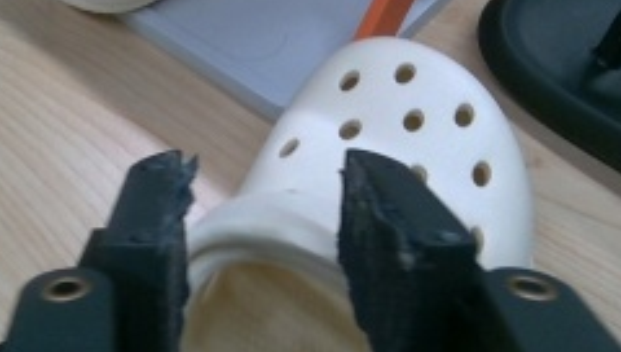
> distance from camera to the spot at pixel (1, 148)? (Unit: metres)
0.255 m
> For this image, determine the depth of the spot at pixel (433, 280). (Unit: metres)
0.076 m
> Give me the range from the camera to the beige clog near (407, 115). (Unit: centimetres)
19.2 cm
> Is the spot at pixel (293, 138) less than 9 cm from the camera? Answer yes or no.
No
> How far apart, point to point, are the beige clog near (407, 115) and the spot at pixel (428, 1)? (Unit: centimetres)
13.0 cm
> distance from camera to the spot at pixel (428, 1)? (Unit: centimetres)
29.8 cm
